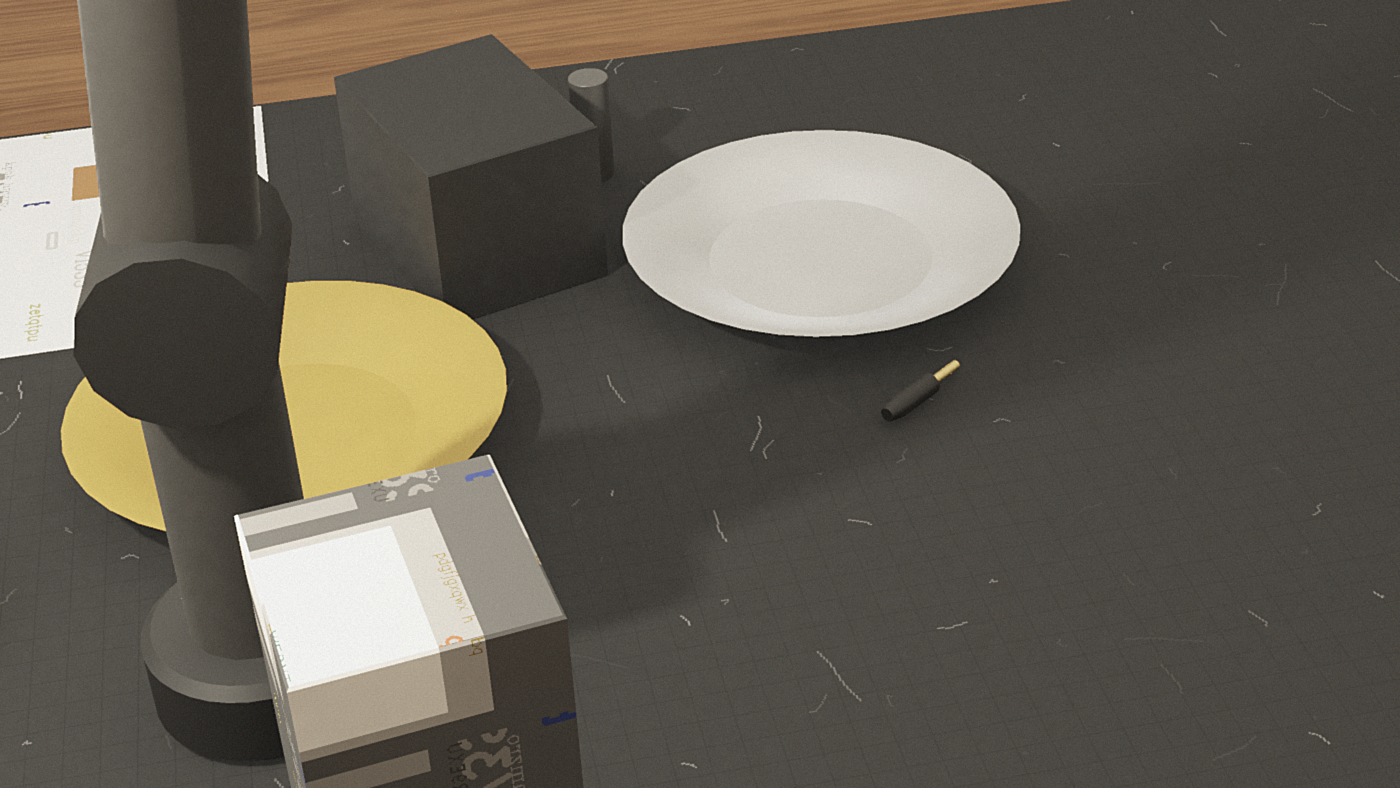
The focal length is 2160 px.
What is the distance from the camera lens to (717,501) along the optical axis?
85.4 centimetres

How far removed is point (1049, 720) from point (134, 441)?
39.0 cm

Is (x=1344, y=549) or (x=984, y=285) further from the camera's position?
(x=984, y=285)

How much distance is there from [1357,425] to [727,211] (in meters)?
0.309

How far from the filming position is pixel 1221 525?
2.723 feet

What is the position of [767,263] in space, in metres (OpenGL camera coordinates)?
(0.031, 0.060, -0.989)

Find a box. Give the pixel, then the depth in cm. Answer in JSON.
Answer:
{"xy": [473, 176], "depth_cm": 92.9}

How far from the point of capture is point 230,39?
618mm

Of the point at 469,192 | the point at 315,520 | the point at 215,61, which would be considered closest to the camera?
the point at 315,520

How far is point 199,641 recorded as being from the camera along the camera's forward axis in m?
0.741

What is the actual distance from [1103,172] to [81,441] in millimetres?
498

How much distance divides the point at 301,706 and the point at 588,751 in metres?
0.237

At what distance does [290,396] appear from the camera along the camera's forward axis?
917 millimetres

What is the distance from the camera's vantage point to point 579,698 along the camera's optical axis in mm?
765

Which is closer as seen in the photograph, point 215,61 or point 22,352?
point 215,61

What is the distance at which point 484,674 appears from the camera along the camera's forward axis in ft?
1.749

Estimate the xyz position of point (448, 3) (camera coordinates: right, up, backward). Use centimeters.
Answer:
(-31.4, 48.7, -269.8)

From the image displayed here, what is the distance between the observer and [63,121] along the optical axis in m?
2.480
